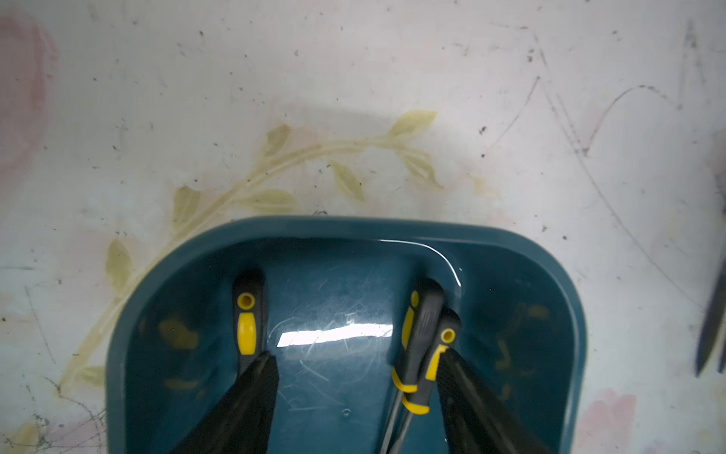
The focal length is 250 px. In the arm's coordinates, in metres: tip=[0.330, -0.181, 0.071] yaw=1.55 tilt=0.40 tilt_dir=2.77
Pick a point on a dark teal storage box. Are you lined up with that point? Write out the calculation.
Dark teal storage box: pixel (341, 267)
Where the gripper would land: (344, 304)
Error right in the picture ≈ -0.002 m
Error up in the picture ≈ 0.021 m
Picture right, in the arm's axes = (cos(yaw), sin(yaw)) = (cos(1.55), sin(1.55)) = (0.021, 1.000)
Picture up, in the arm's axes = (-sin(yaw), cos(yaw)) = (-1.000, 0.021)
Move = error right · picture right + error up · picture up = -0.002 · (0.021, 1.000) + 0.021 · (-1.000, 0.021) = (-0.021, -0.002) m
Goal = tip + move = (0.330, -0.181) + (-0.021, -0.002) = (0.309, -0.183) m
Length of the move = √((-0.021)² + (-0.002)²) = 0.021 m
Lined up (within 0.02 m)? 0.021 ≥ 0.02, so no
